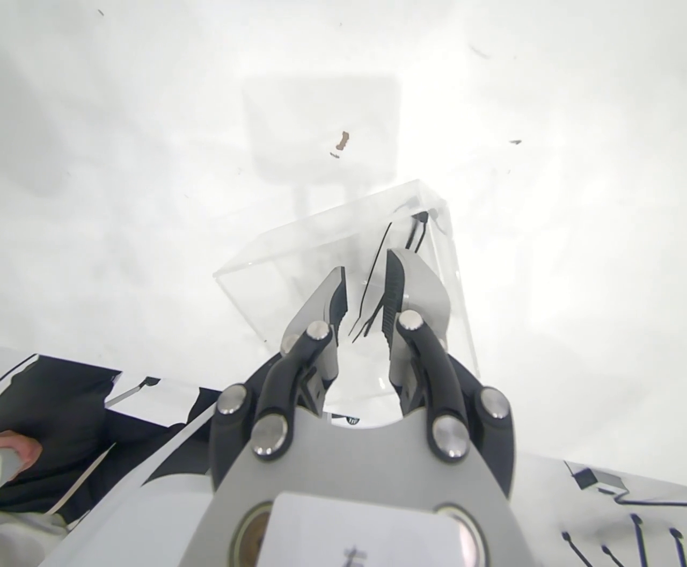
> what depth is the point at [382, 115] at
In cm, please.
10.3
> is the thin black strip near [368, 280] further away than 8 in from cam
No
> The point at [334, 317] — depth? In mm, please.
95
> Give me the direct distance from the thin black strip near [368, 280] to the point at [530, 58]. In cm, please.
11.9
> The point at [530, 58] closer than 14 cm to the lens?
Yes
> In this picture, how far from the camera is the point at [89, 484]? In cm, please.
60.1
